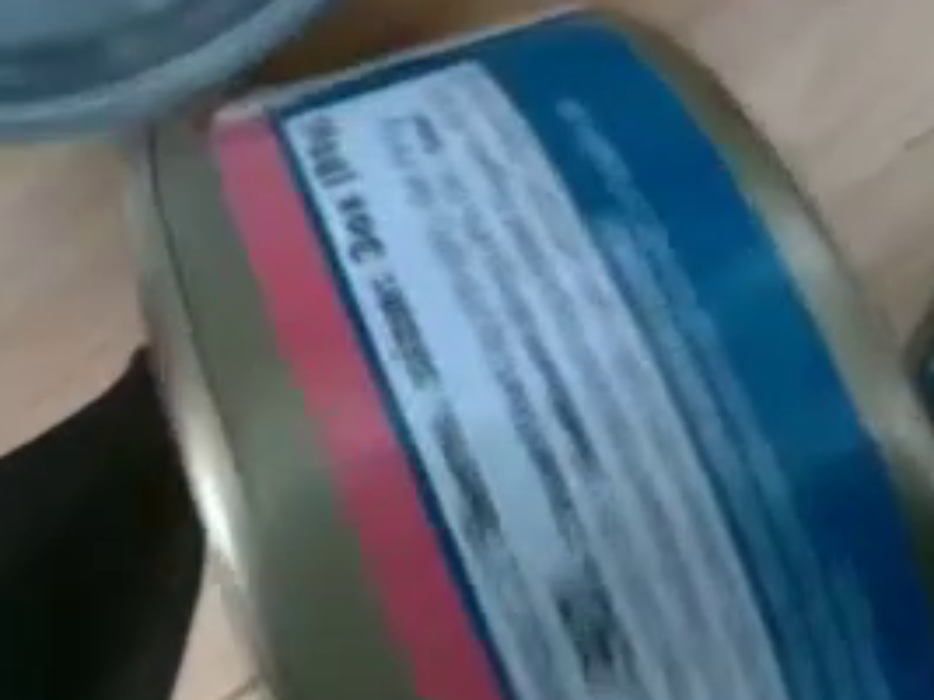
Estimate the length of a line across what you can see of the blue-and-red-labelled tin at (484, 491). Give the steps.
True span ~ 4.6 cm
Edge pixels: (221, 564), (903, 377)
Apparent span = sqrt((903 - 221)**2 + (564 - 377)**2) = 707 px
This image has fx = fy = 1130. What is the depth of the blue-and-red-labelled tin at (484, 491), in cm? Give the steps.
Distance from the camera = focal length * true span / apparent span = 1130 * 4.6 / 707 = 7.4 cm
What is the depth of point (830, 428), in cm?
7.3
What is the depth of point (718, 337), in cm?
7.4
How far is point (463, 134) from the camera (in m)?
0.082
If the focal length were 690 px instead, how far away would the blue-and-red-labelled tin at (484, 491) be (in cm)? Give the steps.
Distance from the camera = focal length * true span / apparent span = 690 * 4.6 / 707 = 4.5 cm
